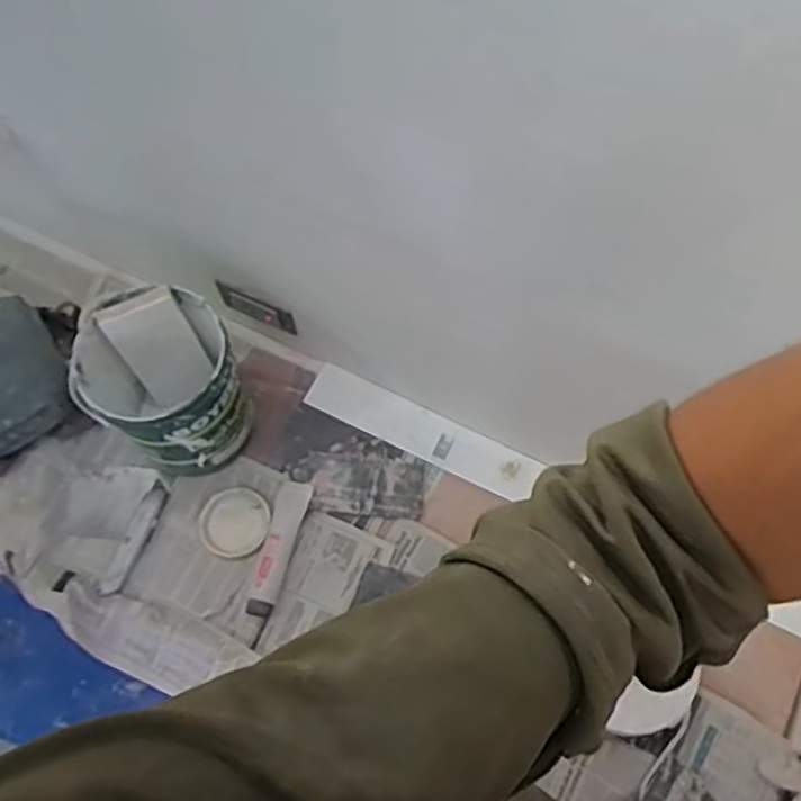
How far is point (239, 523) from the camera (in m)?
0.981
